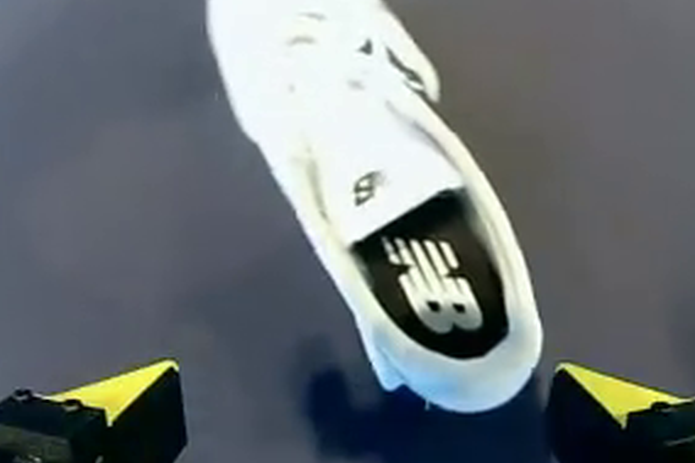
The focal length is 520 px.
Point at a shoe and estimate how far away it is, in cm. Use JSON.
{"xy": [331, 86], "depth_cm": 22.3}
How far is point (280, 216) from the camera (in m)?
0.303
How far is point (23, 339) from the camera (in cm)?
30.3
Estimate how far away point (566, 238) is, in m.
0.283
